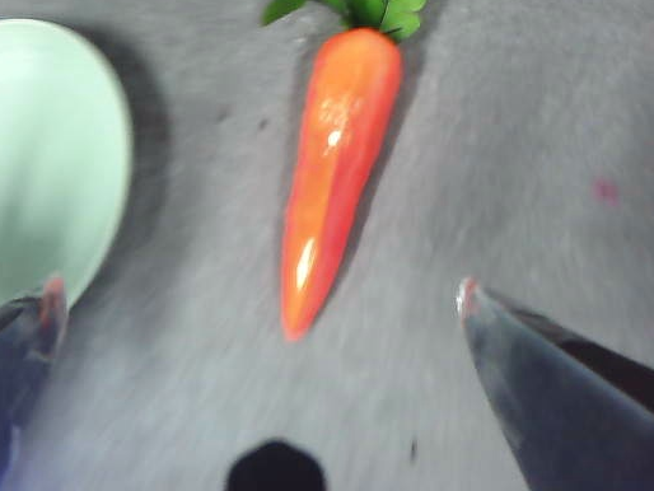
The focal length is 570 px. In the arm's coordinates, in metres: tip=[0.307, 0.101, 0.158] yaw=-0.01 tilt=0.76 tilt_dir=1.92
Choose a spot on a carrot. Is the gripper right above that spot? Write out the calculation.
Carrot: pixel (336, 167)
Going straight down, the gripper lands at: (359, 337)
Offset right in the picture ≈ -0.002 m
Offset up in the picture ≈ 0.070 m
Picture right, in the arm's axes = (cos(yaw), sin(yaw)) = (cos(-0.01), sin(-0.01)) = (1.000, -0.010)
Picture up, in the arm's axes = (-sin(yaw), cos(yaw)) = (0.010, 1.000)
Move = offset right * picture right + offset up * picture up = -0.002 * (1.000, -0.010) + 0.070 * (0.010, 1.000) = (-0.001, 0.070) m
Target = tip + move = (0.307, 0.101) + (-0.001, 0.070) = (0.306, 0.171) m
Length of the move = sqrt((-0.001)^2 + 0.070^2) = 0.070 m
Lined up (within 0.02 m)? 0.070 >= 0.02, so no
